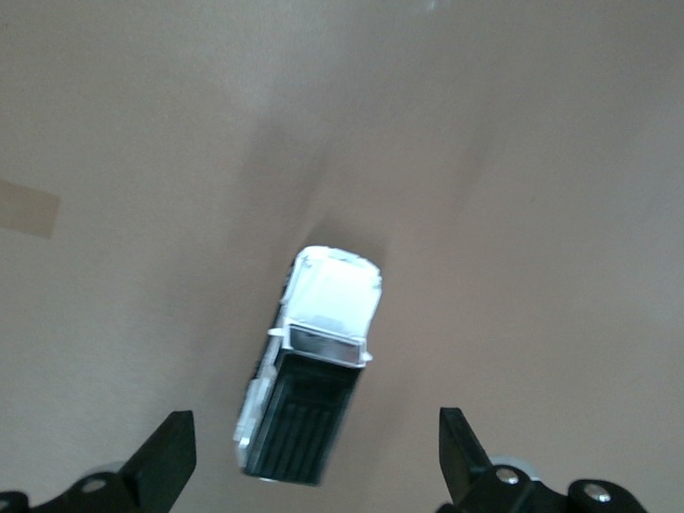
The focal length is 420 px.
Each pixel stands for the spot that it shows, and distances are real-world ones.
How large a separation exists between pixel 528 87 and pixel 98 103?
24.3cm

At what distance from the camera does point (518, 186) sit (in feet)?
0.87

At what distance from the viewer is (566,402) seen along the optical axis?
0.999ft

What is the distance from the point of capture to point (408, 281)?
0.852 feet

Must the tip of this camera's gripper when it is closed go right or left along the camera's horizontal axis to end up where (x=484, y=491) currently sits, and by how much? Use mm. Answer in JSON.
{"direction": "right", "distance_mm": 44}

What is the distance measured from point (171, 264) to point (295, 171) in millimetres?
86

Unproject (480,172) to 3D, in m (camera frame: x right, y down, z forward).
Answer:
(0.084, -0.055, 0.256)

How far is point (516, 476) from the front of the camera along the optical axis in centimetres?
10.2

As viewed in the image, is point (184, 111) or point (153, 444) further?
point (184, 111)

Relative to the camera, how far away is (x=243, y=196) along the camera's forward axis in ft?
0.75

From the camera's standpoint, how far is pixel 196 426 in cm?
24.8

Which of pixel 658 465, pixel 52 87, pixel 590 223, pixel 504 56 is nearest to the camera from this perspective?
pixel 52 87

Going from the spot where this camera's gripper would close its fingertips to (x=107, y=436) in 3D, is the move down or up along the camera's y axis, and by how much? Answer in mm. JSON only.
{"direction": "down", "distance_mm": 39}

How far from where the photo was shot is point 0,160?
20.2 centimetres

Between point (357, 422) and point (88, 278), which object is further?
point (357, 422)

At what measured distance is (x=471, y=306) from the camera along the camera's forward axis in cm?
27.2

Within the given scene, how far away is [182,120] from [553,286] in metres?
0.26

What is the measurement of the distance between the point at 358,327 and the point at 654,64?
10.18 inches

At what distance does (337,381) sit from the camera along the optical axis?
208 mm

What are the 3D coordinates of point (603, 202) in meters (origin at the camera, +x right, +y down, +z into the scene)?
(0.176, -0.040, 0.280)

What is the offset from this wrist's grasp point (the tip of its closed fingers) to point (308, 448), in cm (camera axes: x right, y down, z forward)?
(-0.9, 3.5, 4.9)

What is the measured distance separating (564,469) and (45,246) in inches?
14.97

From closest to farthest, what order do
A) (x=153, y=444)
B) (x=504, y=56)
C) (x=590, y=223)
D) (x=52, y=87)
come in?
(x=153, y=444), (x=52, y=87), (x=504, y=56), (x=590, y=223)

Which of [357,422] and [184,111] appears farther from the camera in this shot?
[357,422]

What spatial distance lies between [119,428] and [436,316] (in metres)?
0.20

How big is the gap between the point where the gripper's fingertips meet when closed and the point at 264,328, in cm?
9.2

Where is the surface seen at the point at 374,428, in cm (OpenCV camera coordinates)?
(1.9, 11.1, 27.4)
